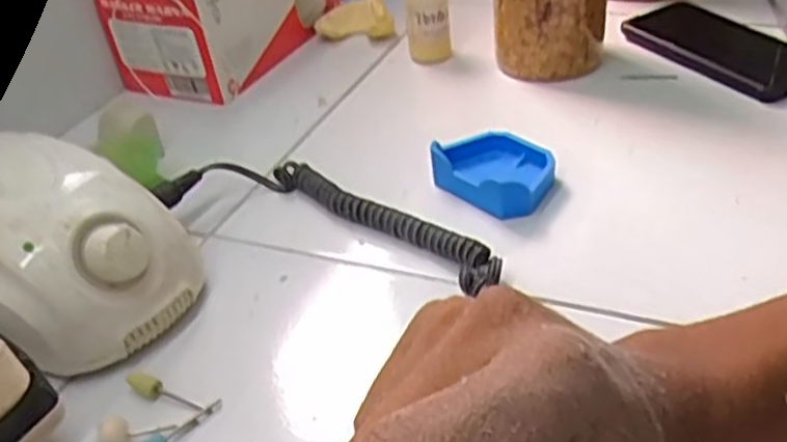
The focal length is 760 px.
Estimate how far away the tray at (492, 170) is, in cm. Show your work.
Endpoints: (433, 141), (546, 198)
Real size ≈ 8.2 cm
Size in the image = sqrt((546 - 433)^2 + (198 - 141)^2) = 127 px
Depth = focal length * real size / size in the image = 760 * 8.2 / 127 = 49.1 cm
